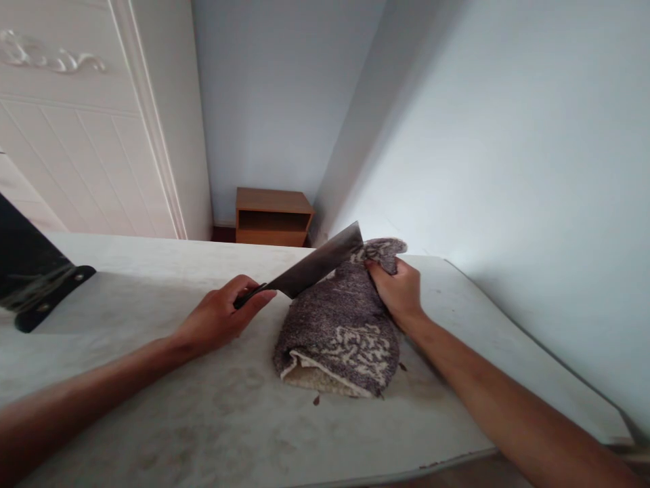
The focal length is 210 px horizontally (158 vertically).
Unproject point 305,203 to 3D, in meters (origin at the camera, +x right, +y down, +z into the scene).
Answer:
(-0.137, -0.371, 1.444)

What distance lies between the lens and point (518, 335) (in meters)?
0.41

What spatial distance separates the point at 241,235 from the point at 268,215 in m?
0.26

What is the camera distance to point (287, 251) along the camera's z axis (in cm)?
43.4

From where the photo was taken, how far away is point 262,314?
0.30m

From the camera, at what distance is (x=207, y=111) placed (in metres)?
1.05

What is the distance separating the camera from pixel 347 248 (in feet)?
1.16

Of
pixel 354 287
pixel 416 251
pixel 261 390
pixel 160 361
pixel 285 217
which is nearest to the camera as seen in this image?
pixel 160 361

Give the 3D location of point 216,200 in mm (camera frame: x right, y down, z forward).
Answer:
(-812, -437, 1477)

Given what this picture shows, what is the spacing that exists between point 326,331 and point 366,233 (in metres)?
0.73

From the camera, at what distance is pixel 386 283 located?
319 mm

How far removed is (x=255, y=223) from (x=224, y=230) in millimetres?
541

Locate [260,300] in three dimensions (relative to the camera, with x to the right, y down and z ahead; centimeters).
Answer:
(-7.9, 9.2, 24.7)

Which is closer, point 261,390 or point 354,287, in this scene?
point 261,390

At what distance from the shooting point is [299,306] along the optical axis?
0.29 m

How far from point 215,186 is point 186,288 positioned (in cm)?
138.0

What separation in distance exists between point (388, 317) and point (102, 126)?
3.248 feet

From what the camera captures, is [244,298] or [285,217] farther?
[285,217]

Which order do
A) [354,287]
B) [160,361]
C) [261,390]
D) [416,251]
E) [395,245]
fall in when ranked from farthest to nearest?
[416,251] > [395,245] > [354,287] > [261,390] > [160,361]

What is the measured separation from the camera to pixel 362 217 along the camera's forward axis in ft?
3.19

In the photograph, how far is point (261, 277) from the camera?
14.10 inches

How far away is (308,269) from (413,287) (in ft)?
0.49

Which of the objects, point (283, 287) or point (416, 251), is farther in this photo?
point (416, 251)
